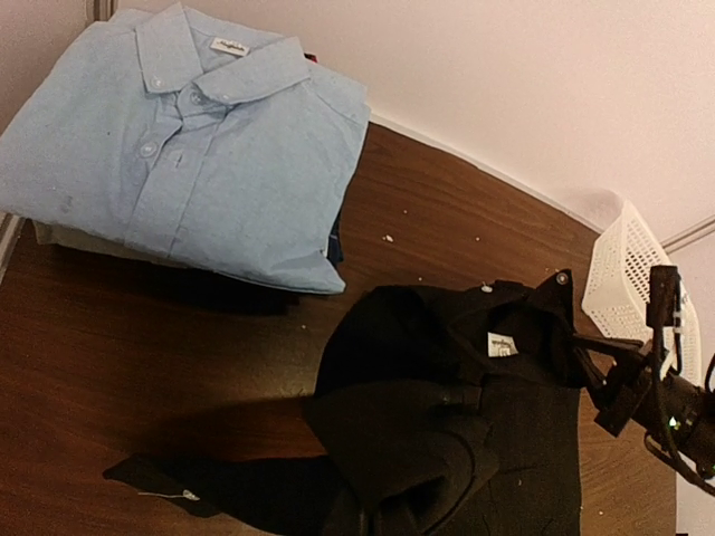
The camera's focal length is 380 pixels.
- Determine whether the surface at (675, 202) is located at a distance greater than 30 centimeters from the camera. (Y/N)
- Y
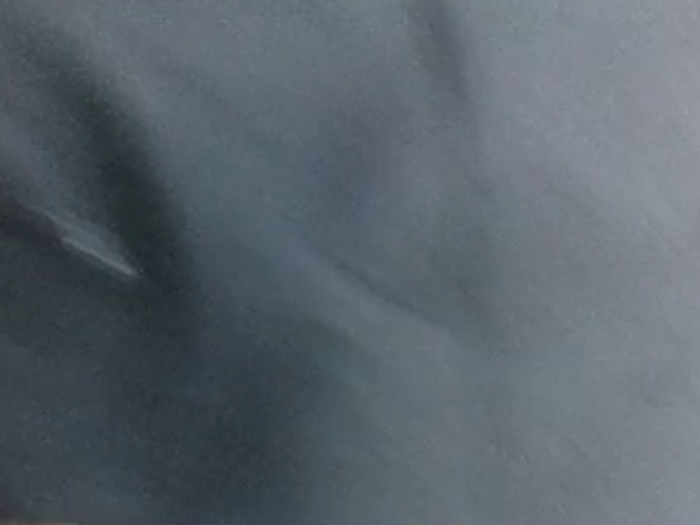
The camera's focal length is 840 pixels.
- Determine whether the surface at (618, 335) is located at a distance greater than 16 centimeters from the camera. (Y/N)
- Y
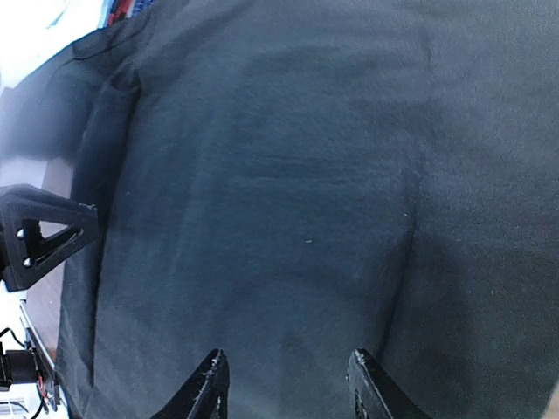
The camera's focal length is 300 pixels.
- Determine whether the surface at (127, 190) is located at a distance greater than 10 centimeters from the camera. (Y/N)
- Y
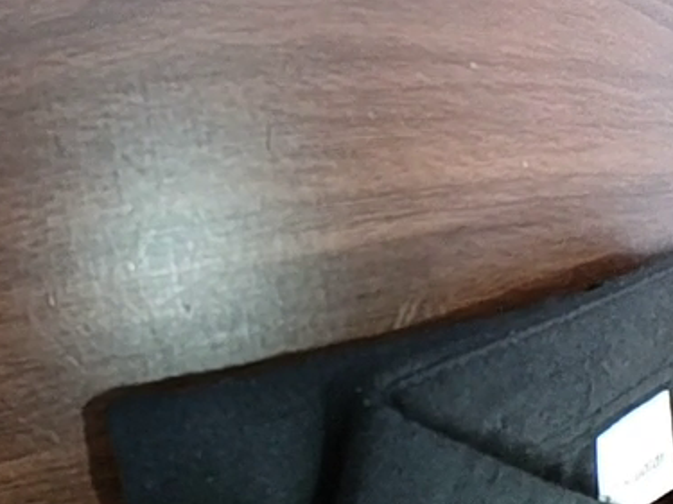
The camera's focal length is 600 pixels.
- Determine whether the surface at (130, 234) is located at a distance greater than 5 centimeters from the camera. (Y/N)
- Y
